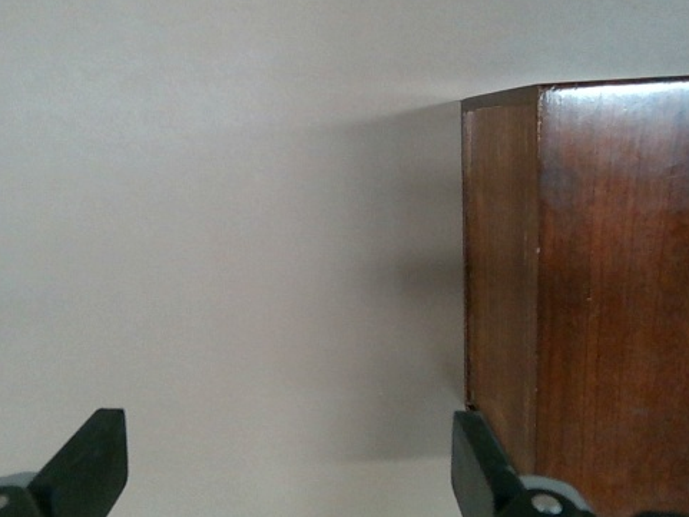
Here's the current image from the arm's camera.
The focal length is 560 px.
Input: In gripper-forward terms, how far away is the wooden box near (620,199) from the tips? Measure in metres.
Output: Around 0.23 m to go.
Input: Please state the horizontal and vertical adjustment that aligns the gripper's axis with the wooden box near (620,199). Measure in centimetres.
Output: The in-plane displacement from the gripper axis to the wooden box near (620,199) amounts to 22 cm to the right and 6 cm up.
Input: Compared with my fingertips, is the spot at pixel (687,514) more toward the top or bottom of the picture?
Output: The spot at pixel (687,514) is nearer the bottom of the picture than the fingertips.
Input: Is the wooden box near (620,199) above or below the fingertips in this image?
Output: The wooden box near (620,199) appears above the fingertips in the image.
